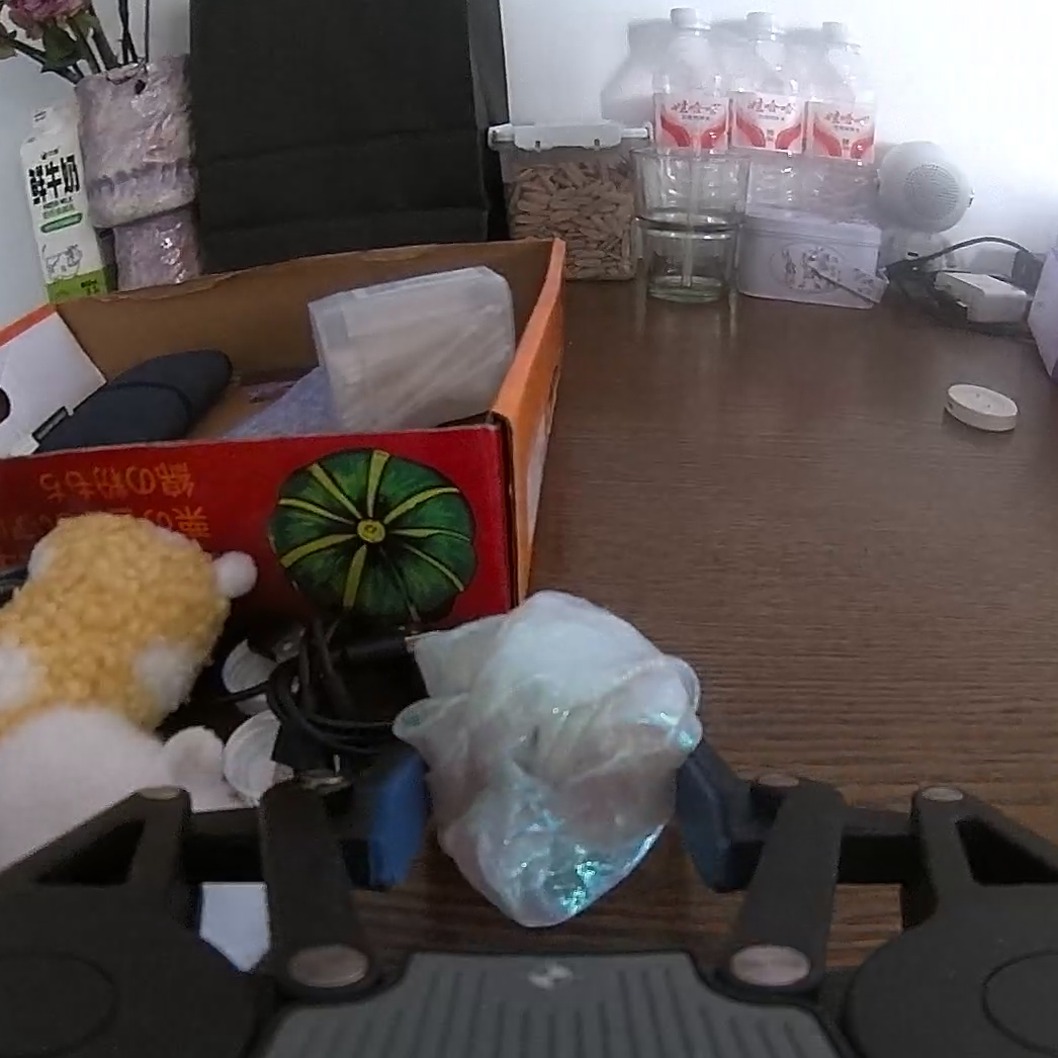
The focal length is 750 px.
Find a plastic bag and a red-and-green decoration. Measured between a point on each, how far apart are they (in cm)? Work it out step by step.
Plastic bag: at (552, 729), depth ≈ 11.7 cm
Red-and-green decoration: at (373, 533), depth ≈ 20.0 cm
Difference in the image plane ≈ 6.0 cm
Depth difference = 20.0 − 11.7 = 8.3 cm
Total distance = √(difference in the image plane² + depth difference²) = √(6.0² + 8.3²) = 10.2 cm
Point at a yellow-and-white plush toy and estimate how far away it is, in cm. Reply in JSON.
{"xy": [30, 711], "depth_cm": 13.3}
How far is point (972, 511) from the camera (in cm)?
27.7
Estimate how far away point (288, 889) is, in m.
0.067
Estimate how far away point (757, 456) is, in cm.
31.6
